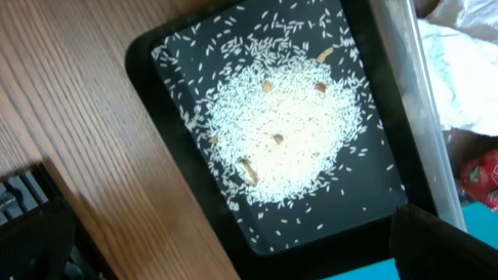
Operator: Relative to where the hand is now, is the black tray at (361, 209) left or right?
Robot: I'd say right.
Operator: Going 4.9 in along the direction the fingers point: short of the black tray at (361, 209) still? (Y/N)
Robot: Y
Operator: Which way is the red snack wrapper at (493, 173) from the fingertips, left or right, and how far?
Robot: Best guess: 21.4 cm to the right.
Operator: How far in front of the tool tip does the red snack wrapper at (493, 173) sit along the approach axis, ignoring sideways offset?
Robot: Around 14.6 cm to go.
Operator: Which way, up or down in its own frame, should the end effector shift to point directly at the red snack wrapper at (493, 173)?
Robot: Go down.
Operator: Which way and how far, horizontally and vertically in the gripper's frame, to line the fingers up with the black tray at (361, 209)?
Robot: The gripper should go 12.8 cm to the right and 17.4 cm down.
